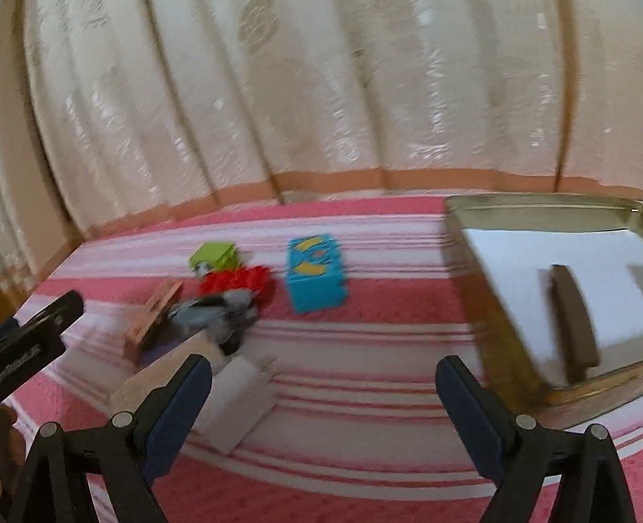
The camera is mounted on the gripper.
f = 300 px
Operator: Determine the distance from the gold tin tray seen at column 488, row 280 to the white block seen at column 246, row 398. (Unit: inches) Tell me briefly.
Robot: I get 5.8 in.
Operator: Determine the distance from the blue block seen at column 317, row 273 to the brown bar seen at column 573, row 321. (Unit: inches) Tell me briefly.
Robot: I get 7.2 in.
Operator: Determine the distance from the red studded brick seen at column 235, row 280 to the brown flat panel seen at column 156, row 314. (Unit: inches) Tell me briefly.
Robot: I get 2.9 in.
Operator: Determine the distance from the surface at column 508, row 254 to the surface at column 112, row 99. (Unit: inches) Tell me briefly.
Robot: I get 22.7 in.
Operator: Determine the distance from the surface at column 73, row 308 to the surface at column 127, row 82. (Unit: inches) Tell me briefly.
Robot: I get 13.9 in.
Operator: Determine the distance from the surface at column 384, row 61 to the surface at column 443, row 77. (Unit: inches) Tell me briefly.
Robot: I get 2.9 in.
